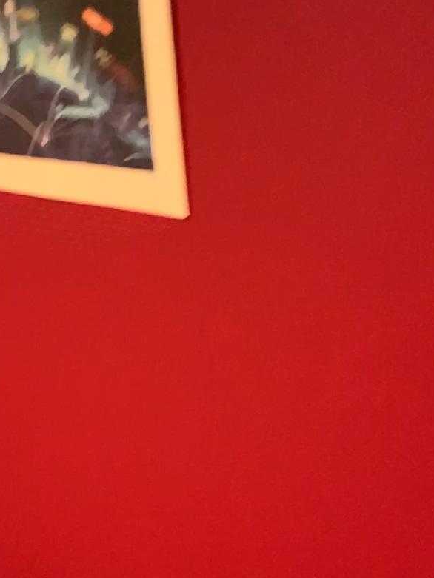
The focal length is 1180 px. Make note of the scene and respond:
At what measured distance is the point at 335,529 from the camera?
0.58 m

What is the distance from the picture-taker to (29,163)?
72cm

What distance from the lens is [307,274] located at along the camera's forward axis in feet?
1.83

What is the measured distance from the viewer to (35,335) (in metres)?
0.77

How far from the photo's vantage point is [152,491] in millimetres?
696

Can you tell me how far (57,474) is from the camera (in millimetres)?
776

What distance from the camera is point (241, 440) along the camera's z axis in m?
0.62

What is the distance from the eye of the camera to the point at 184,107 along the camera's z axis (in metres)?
0.60

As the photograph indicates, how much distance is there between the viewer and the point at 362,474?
56 centimetres
